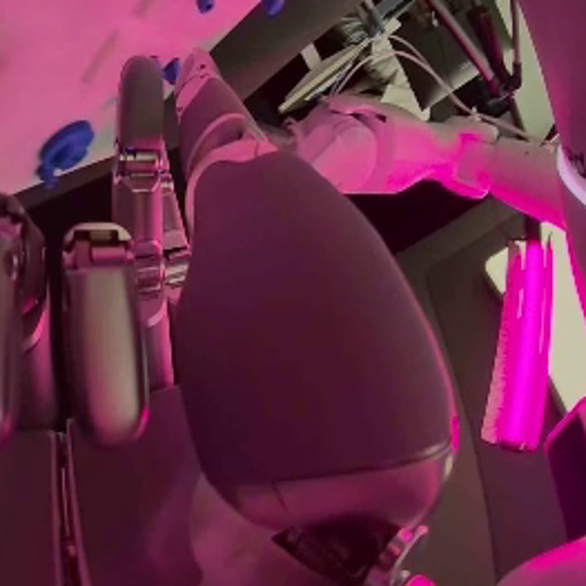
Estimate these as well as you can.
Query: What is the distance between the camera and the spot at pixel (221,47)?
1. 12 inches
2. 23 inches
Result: 1
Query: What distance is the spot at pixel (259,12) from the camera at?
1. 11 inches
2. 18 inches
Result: 1
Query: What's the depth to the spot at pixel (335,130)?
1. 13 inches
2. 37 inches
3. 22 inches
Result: 1
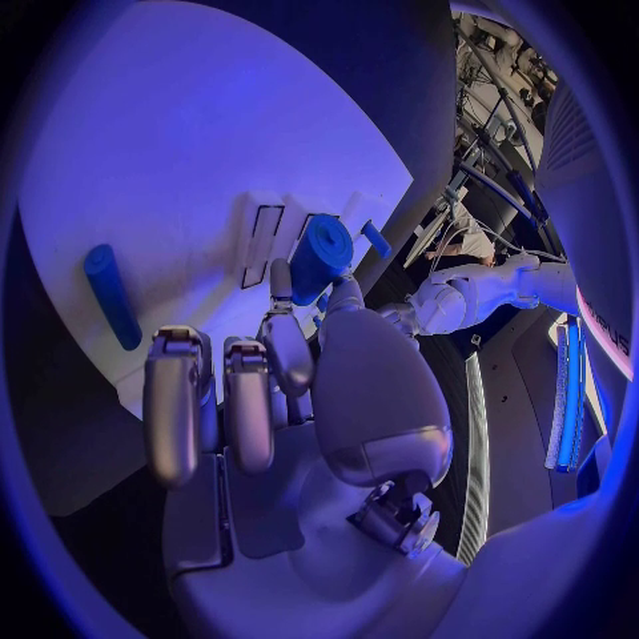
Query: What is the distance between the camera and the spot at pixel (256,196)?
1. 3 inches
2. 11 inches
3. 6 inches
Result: 1
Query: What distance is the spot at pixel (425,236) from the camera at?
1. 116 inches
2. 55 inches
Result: 2
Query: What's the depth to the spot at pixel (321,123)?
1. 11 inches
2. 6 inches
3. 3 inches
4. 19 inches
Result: 3
